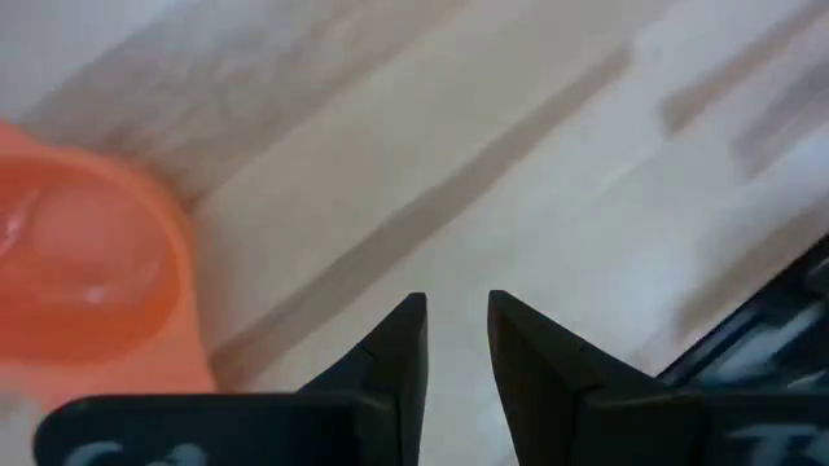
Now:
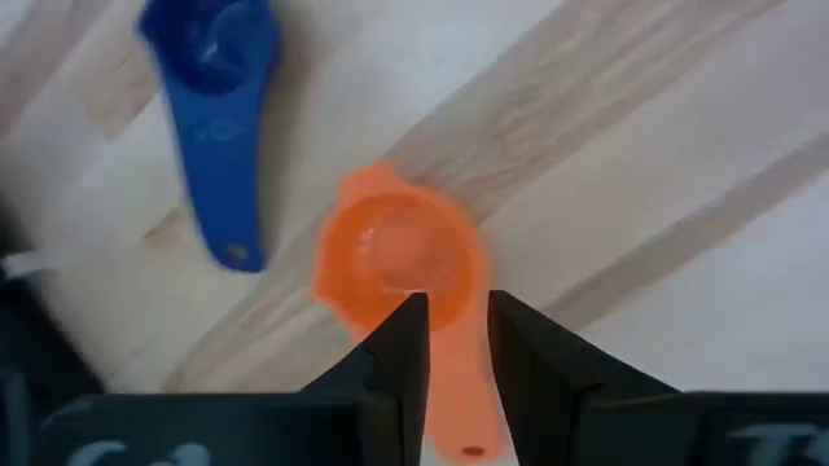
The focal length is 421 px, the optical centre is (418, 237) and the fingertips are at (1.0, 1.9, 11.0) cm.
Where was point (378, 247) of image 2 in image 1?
[30, 241]
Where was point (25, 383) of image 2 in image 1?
out of view
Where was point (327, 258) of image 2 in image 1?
out of view
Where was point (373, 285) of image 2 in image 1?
[27, 293]
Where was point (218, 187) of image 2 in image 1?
out of view
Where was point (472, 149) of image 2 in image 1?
[177, 107]
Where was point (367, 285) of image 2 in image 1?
[19, 294]
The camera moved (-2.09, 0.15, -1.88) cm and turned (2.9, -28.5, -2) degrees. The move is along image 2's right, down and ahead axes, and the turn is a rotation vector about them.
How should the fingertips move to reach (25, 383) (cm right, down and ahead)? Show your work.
Same point in image 1: out of view, so can't triangulate
Estimated depth ~ 22.1 cm
Right of the camera ~ -20.9 cm
Down from the camera ~ 7.8 cm
From the fingertips = (right, down, depth) - fingertips = (-20.9, 7.8, 22.1) - (1.0, 1.9, 11.0) = (-21.9, 5.9, 11.1) cm
Would the fingertips close on that exact spot? no
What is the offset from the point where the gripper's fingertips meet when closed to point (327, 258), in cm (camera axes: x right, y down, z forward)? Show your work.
Same point in image 1: out of view, so can't triangulate
Estimated depth ~ 15.8 cm
Right of the camera = (x - centre x) * depth / focal length = (327 - 418) * 15.8 / 421 = -3.4 cm
Down from the camera = (y - centre y) * depth / focal length = (258 - 237) * 15.8 / 421 = 0.8 cm
From the fingertips = (right, down, depth) - fingertips = (-3.4, 0.8, 15.8) - (1.0, 1.9, 11.0) = (-4.4, -1.1, 4.8) cm
Would the fingertips close on that exact spot? no
